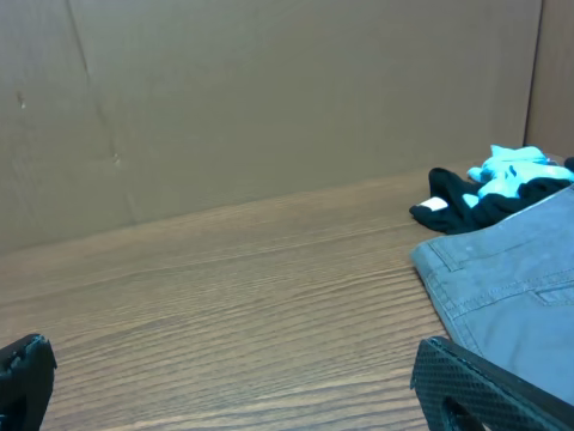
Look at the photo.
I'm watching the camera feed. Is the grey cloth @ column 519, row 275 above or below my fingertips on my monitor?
The grey cloth @ column 519, row 275 appears above the fingertips in the photo.

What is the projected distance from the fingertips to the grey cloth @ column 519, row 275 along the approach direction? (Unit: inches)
8.0 in more.

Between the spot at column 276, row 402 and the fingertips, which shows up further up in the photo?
The fingertips are further up in the photo.

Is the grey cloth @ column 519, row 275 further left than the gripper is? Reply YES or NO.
NO

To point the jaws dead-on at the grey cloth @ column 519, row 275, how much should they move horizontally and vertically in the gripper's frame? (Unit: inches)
Move the gripper 9.5 in right and 4.4 in down.

